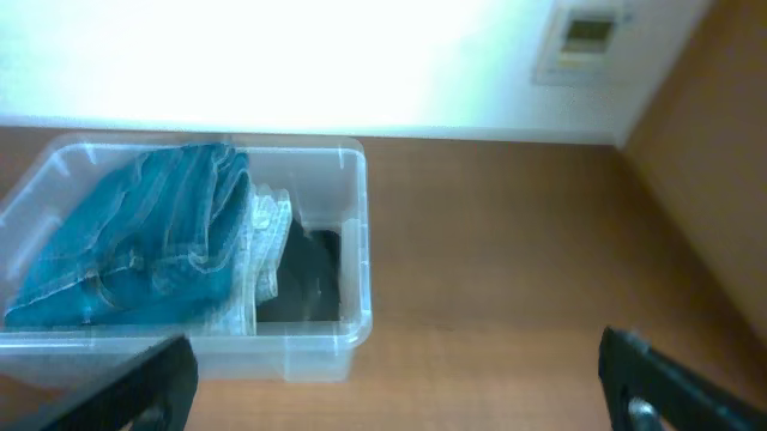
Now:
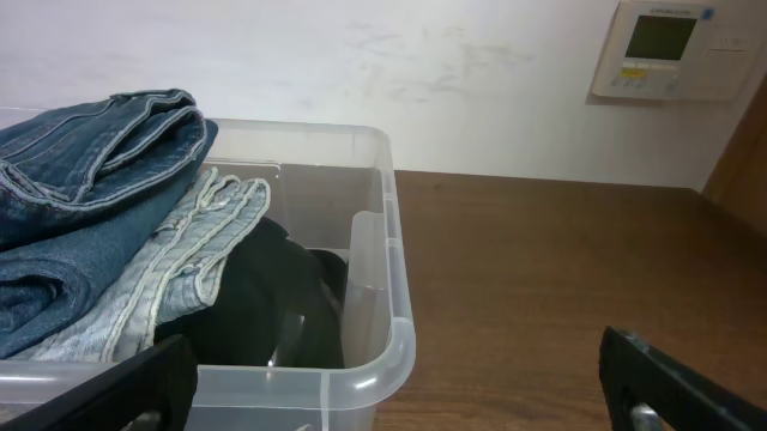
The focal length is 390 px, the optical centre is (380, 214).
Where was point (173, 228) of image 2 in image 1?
[245, 248]
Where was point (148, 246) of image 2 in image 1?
[236, 263]
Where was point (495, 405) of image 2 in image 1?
[424, 324]
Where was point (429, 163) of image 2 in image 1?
[402, 131]
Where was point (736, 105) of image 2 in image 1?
[648, 86]
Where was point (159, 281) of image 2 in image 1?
[251, 288]
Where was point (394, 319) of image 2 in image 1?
[363, 310]
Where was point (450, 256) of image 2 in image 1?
[410, 223]
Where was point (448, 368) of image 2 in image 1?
[401, 303]
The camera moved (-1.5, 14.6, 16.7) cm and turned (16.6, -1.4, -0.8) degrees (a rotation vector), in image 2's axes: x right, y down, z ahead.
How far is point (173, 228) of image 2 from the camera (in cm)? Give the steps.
Same point in image 1: (245, 248)
Lens distortion: small
Without the rotation = (245, 248) rotated by (-16.6, 1.4, 0.8) degrees = (245, 365)
Parallax in y = 365 - 228 = 137 px
Pixels from centre = 365 - 214 = 151 px
Depth = (focal length * move down - pixels from centre * move ahead) / parallax = (390 * 14.6 - 151 * 16.7) / 137 = (5694 - 2521.7) / 137 = 3172.3 / 137 = 23.2 cm
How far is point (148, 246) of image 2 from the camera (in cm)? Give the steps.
Same point in image 1: (236, 263)
Lens distortion: small
Without the rotation = (236, 263) rotated by (-16.6, 1.4, 0.8) degrees = (234, 382)
Parallax in y = 382 - 246 = 136 px
Pixels from centre = 382 - 214 = 168 px
Depth = (focal length * move down - pixels from centre * move ahead) / parallax = (390 * 14.6 - 168 * 16.7) / 136 = (5694 - 2805.6) / 136 = 2888.4 / 136 = 21.2 cm
